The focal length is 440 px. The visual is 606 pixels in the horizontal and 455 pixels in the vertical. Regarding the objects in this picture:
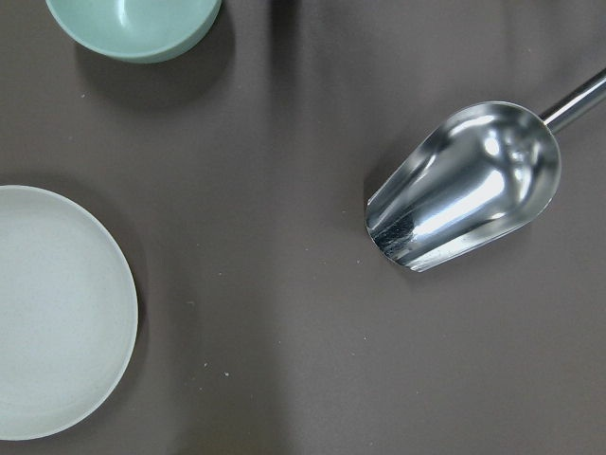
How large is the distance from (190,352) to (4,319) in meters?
0.159

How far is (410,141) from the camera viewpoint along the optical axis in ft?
1.186

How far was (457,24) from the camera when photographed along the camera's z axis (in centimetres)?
36.1

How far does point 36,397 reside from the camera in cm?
36.1

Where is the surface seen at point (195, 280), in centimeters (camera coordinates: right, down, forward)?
(-9.0, 4.5, 36.5)

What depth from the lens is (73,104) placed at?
369 millimetres

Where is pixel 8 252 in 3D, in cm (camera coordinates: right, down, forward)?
(-24.7, 2.2, 36.6)

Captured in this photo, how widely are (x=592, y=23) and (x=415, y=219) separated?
0.222m

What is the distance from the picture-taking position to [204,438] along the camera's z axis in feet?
1.189

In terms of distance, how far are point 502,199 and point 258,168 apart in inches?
7.62

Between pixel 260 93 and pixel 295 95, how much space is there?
2.9 cm

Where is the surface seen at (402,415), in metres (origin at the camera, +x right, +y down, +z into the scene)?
(0.081, 0.155, 0.359)

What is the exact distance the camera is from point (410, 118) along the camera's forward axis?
1.186ft

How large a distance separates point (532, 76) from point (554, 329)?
8.20 inches

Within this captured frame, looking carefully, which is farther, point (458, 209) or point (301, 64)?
point (301, 64)

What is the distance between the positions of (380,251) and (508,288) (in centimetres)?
10.9

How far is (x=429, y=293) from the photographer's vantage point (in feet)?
1.180

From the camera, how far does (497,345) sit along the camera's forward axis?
14.09 inches

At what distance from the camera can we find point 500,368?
0.358 m

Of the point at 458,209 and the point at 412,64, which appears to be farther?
the point at 412,64
